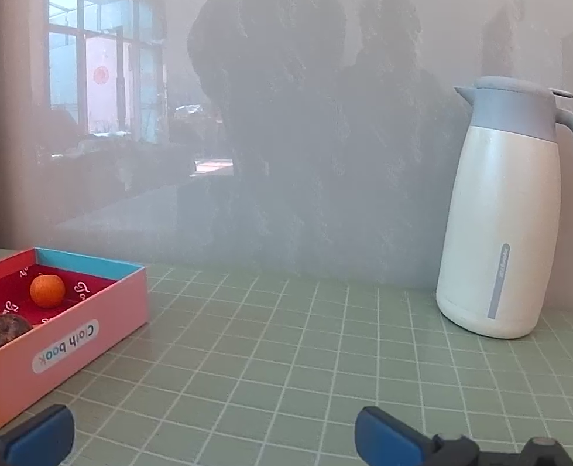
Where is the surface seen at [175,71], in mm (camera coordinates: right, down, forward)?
(-148, -232, 575)

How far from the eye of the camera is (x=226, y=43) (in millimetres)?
553

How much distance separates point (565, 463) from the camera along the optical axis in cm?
6.7

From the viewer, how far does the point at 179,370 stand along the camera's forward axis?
0.35 meters

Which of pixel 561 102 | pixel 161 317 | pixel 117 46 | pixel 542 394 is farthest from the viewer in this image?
pixel 117 46

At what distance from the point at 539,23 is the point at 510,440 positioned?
50.2 cm

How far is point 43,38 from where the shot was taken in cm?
59.4

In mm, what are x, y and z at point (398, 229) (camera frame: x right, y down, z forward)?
(148, -8, 565)

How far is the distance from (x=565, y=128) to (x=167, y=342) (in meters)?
0.56

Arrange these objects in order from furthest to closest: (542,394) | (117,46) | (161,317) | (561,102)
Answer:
(117,46)
(561,102)
(161,317)
(542,394)

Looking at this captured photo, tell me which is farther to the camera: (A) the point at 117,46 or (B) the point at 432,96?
(A) the point at 117,46

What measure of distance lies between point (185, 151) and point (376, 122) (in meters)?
0.26

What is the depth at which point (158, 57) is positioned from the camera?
573mm

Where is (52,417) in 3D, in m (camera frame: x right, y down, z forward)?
(-0.061, 0.047, 0.094)

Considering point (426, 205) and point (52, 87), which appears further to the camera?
point (52, 87)

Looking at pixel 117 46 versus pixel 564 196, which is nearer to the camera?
pixel 564 196

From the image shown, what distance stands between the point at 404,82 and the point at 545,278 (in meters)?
0.29

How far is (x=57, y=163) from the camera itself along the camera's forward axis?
0.64 m

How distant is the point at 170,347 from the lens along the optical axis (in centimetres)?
38.1

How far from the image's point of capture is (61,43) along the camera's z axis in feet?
1.94

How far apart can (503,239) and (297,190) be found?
10.86 inches

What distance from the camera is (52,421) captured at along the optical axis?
9.3cm

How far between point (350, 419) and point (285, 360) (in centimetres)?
9.4
